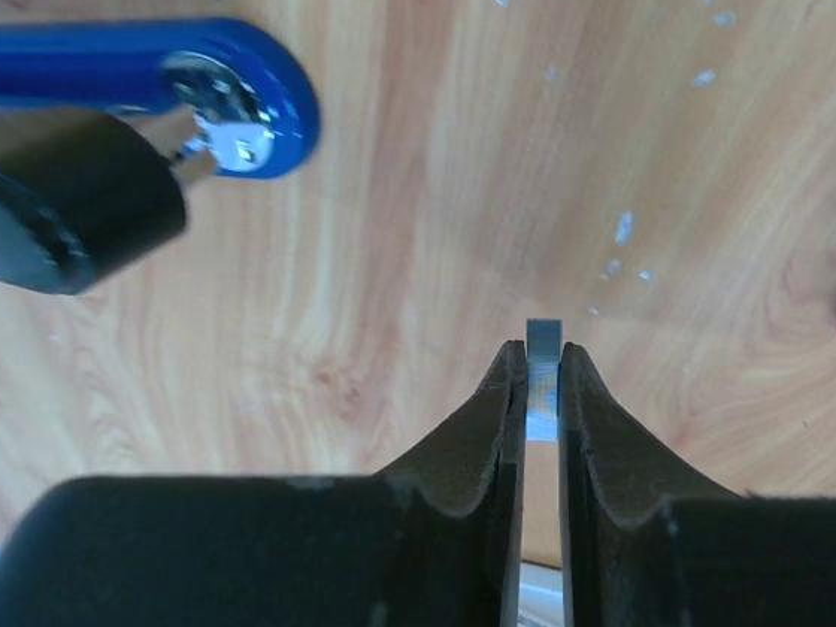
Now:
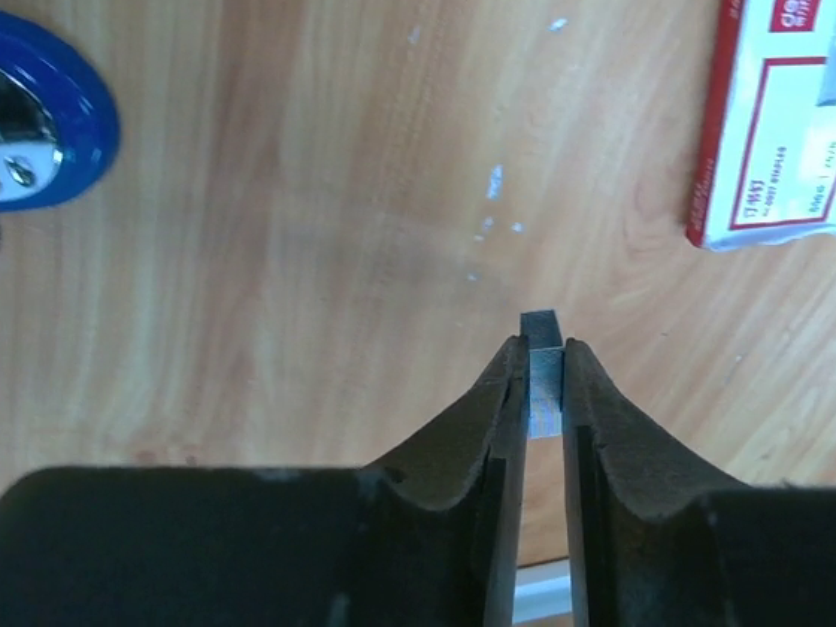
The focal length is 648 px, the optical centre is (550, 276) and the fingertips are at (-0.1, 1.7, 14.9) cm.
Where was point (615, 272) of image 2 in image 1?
[752, 345]
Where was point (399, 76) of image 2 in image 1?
[533, 110]
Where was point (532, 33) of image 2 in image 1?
[673, 84]
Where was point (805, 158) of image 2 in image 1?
out of view
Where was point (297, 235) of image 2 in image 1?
[439, 236]
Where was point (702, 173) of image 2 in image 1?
out of view
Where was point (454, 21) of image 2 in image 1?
[591, 64]
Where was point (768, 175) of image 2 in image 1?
out of view
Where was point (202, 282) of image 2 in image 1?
[365, 257]
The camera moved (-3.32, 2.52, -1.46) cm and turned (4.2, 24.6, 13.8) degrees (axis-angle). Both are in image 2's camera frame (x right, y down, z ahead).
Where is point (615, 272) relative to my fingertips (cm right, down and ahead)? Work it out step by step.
Same point in image 1: (752, 345)
Lens distortion: small
Without the rotation = (752, 345) rotated by (-4.2, -24.6, -13.8) degrees = (486, 374)
Disparity in x = 486 - 615 = -129 px
Pixels from centre = 486 - 550 = -64 px
Depth = (focal length * move right - pixels from centre * move ahead) / disparity = (648 * (-3.32) - (-64) * (-1.46)) / (-129) = (-2151.36 - 93.44) / (-129) = -2244.8 / (-129) = 17.4 cm
Right of the camera = (x - centre x) * depth / focal length = (615 - 550) * 17.4 / 648 = 1.7 cm
Down from the camera = (y - centre y) * depth / focal length = (272 - 276) * 17.4 / 648 = -0.1 cm
From the fingertips = (right, down, depth) - fingertips = (1.7, -0.1, 17.4) - (-0.1, 1.7, 14.9) = (1.8, -1.8, 2.5) cm
Would closing now pinch that exact spot? no
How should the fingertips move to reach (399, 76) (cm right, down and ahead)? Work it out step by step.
Same point in image 1: (533, 110)
Lens distortion: small
Without the rotation = (533, 110) rotated by (-4.2, -24.6, -13.8) degrees = (198, 189)
Disparity in x = 198 - 399 = -201 px
Pixels from centre = 198 - 550 = -352 px
Depth = (focal length * move right - pixels from centre * move ahead) / disparity = (648 * (-3.32) - (-352) * (-1.46)) / (-201) = (-2151.36 - 513.92) / (-201) = -2665.28 / (-201) = 13.3 cm
Right of the camera = (x - centre x) * depth / focal length = (399 - 550) * 13.3 / 648 = -3.1 cm
Down from the camera = (y - centre y) * depth / focal length = (76 - 276) * 13.3 / 648 = -4.1 cm
From the fingertips = (right, down, depth) - fingertips = (-3.1, -4.1, 13.3) - (-0.1, 1.7, 14.9) = (-3.0, -5.8, -1.6) cm
Would closing now pinch that exact spot? no
